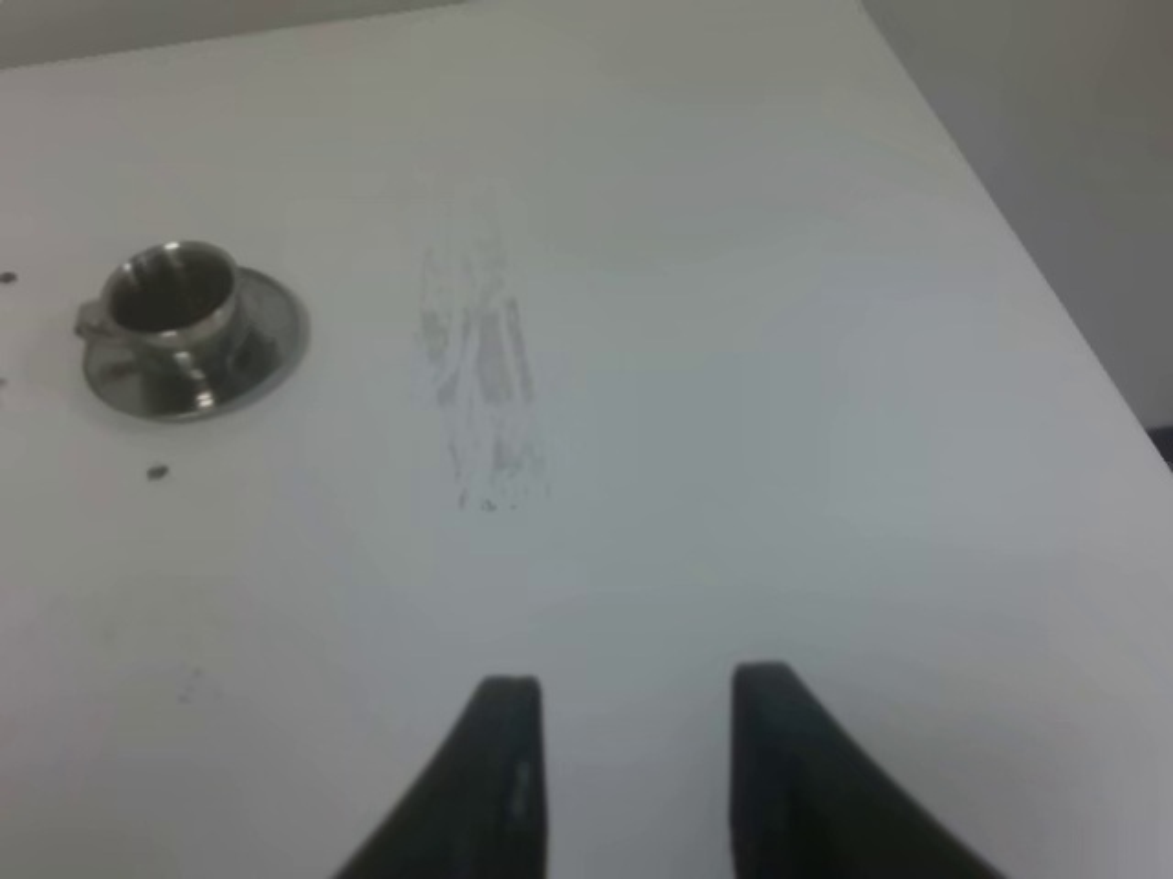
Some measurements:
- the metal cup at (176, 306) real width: 5.9 centimetres
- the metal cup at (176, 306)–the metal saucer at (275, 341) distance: 4.3 centimetres
